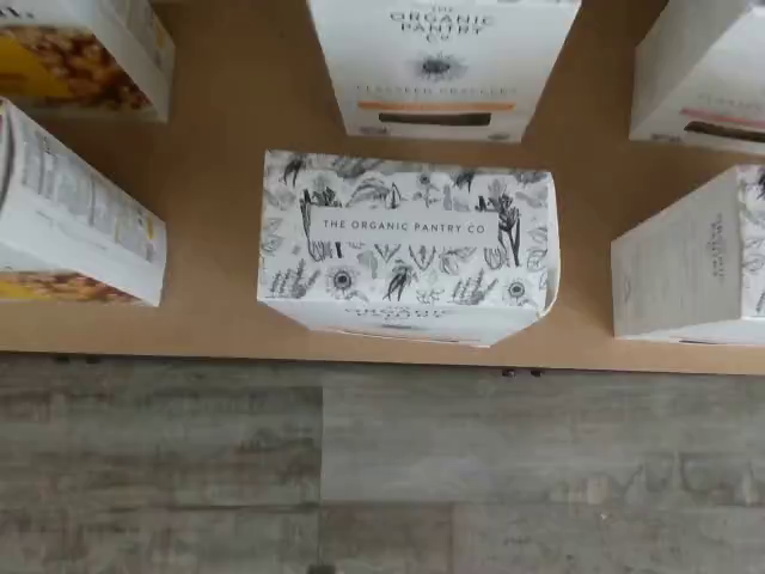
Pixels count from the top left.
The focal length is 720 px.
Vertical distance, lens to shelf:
47.5 cm
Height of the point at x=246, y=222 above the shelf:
0.0 cm
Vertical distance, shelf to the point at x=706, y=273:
15.0 cm
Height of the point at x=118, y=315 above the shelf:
0.0 cm
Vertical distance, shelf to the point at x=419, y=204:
19.0 cm
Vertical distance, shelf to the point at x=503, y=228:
19.1 cm
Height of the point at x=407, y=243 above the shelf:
18.8 cm
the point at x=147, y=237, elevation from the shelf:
4.0 cm
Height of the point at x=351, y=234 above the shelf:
18.7 cm
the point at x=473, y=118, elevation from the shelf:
4.5 cm
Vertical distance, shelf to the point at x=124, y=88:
5.7 cm
